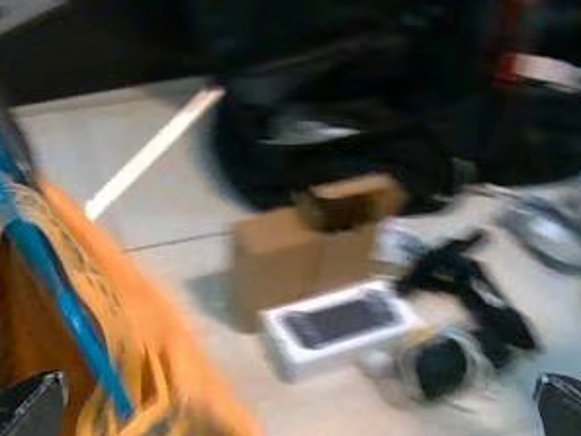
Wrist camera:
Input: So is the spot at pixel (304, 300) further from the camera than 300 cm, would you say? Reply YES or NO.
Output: NO
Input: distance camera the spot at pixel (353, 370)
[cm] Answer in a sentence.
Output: From the lens, the spot at pixel (353, 370) is about 121.6 cm away.
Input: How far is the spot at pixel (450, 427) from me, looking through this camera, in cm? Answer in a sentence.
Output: In this image, the depth of the spot at pixel (450, 427) is roughly 115.6 cm.
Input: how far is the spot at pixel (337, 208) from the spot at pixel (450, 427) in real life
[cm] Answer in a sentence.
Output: The real-world distance between the spot at pixel (450, 427) and the spot at pixel (337, 208) is approximately 36.3 cm.
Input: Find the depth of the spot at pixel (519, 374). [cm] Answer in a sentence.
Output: In this image, the depth of the spot at pixel (519, 374) is roughly 123.0 cm.
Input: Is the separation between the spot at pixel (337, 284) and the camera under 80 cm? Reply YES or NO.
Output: NO
